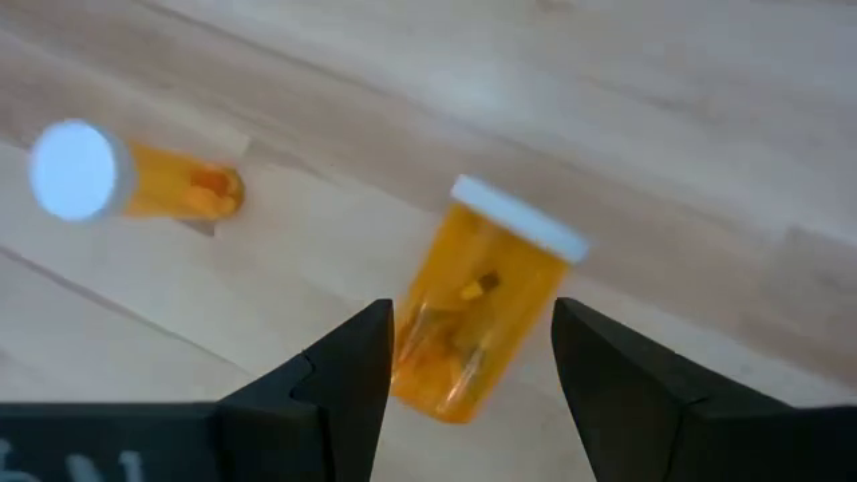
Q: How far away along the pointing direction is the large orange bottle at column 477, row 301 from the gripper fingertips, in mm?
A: The large orange bottle at column 477, row 301: 26 mm.
